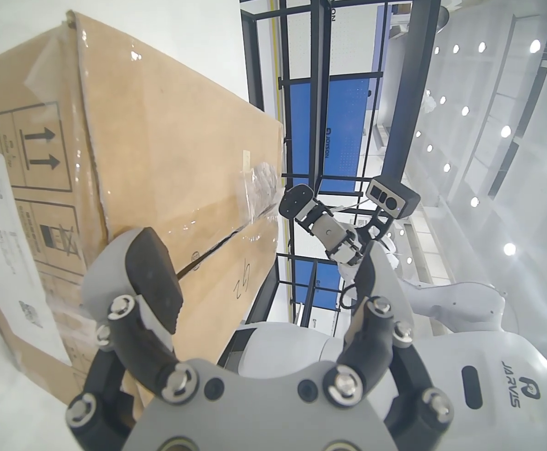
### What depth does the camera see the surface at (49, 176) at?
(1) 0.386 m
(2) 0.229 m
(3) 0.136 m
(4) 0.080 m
(4)

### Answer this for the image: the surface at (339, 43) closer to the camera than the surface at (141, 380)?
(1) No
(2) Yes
(1)

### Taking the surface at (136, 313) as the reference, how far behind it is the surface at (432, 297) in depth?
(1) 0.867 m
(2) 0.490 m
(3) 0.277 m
(2)

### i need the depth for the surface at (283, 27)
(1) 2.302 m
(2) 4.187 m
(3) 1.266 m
(1)

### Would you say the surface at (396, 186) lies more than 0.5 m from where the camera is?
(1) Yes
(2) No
(2)

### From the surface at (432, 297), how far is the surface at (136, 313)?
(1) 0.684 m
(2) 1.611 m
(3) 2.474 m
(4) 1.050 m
(1)

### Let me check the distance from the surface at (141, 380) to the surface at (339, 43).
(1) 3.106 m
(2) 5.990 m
(1)

